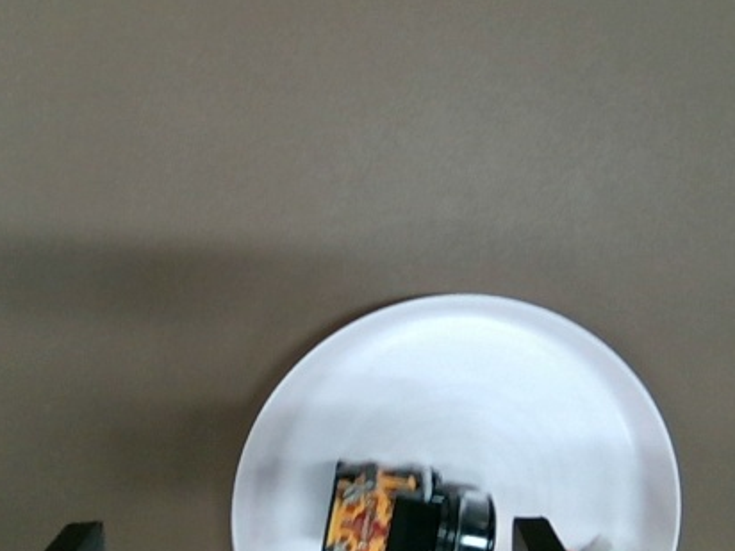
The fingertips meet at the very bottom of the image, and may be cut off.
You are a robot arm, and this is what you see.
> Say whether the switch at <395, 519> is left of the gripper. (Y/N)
N.
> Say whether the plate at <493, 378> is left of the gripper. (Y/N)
N.
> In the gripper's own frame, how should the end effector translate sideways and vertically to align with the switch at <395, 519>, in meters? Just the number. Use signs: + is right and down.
(0.028, 0.045)
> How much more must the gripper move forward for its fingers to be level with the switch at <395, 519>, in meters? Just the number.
0.100
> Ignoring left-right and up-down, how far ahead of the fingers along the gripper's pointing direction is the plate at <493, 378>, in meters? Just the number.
0.129
